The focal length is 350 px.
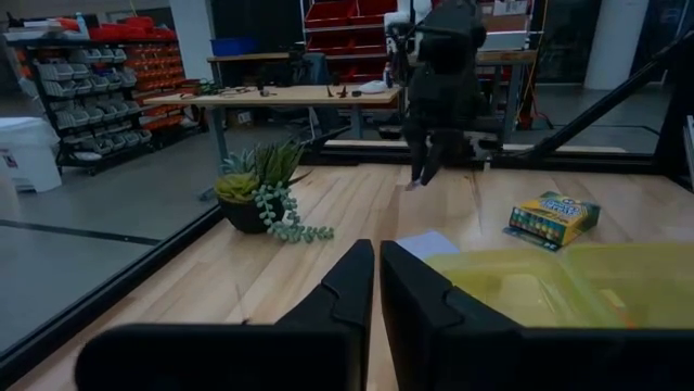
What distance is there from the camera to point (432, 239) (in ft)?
1.500

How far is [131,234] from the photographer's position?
222.1cm

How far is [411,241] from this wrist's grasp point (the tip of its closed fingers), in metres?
0.352

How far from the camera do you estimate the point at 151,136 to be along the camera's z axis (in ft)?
12.054

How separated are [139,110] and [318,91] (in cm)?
229.9

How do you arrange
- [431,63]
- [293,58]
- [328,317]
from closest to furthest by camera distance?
1. [328,317]
2. [431,63]
3. [293,58]

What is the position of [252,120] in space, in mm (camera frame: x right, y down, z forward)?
(-1078, -878, 3887)

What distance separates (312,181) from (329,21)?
335.1cm

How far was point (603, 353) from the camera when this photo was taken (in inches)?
1.40

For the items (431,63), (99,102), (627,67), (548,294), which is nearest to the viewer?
(548,294)

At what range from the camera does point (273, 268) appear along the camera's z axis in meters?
0.423

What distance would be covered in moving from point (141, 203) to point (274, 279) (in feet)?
8.859

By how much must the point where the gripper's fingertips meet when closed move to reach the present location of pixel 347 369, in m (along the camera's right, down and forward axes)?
(-0.010, -0.001, -0.073)

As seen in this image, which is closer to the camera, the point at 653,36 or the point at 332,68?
the point at 332,68

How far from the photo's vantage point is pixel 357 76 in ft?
11.748

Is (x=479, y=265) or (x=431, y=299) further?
(x=479, y=265)

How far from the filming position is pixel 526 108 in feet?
11.880

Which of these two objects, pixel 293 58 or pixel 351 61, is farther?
pixel 351 61

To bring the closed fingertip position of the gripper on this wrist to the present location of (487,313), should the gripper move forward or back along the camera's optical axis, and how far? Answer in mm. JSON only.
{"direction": "back", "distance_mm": 46}

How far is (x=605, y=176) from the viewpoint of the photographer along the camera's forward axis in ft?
2.162

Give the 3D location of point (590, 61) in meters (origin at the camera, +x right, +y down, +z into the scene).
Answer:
(3.167, -1.811, 4.563)

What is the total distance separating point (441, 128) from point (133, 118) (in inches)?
156.54

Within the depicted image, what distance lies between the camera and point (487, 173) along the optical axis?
693 millimetres

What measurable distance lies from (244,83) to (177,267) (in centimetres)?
356.0

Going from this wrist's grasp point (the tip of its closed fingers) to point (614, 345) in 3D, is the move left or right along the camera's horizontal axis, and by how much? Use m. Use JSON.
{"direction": "right", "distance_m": 0.017}

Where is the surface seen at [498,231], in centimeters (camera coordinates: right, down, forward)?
(20.6, 4.5, 48.5)

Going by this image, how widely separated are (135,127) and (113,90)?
1.292 feet
